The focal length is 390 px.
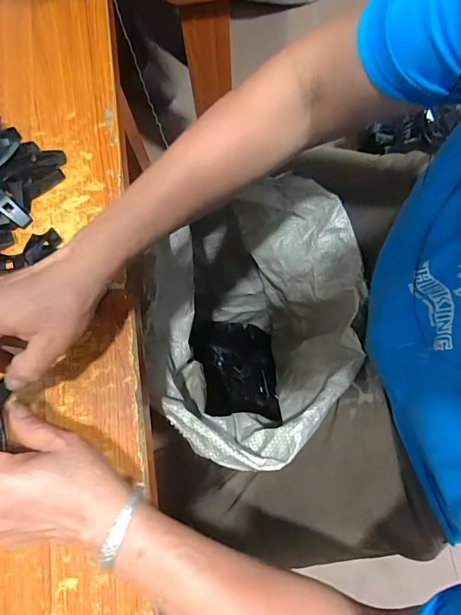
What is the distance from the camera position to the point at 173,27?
3.376 feet

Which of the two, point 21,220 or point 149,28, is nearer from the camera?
point 21,220

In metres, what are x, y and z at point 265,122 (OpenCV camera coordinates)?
(0.027, -0.144, 0.305)

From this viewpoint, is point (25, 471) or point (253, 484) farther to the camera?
point (253, 484)

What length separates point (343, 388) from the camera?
452 mm

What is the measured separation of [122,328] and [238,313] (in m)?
0.482

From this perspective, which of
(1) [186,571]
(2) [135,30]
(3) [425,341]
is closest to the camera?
(1) [186,571]

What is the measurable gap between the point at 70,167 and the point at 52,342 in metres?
0.227

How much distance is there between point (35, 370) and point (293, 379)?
345 millimetres

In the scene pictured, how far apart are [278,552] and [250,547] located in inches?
1.29

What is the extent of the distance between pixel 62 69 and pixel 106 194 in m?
0.165

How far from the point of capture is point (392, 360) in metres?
0.406

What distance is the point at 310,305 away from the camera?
57.6cm

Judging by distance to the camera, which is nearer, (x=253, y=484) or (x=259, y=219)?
(x=253, y=484)

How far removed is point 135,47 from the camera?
101.7 centimetres

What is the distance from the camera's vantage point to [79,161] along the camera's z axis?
1.376ft

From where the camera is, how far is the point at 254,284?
2.484 ft

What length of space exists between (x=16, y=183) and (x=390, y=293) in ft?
1.308

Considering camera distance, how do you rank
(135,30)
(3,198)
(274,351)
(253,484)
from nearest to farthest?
(3,198) → (253,484) → (274,351) → (135,30)

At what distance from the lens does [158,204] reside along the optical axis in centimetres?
29.6

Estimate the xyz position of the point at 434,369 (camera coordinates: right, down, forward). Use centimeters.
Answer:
(16.8, 5.1, 32.3)

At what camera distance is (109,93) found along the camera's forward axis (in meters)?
0.440

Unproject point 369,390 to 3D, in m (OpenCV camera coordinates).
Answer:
(0.164, 0.098, 0.462)
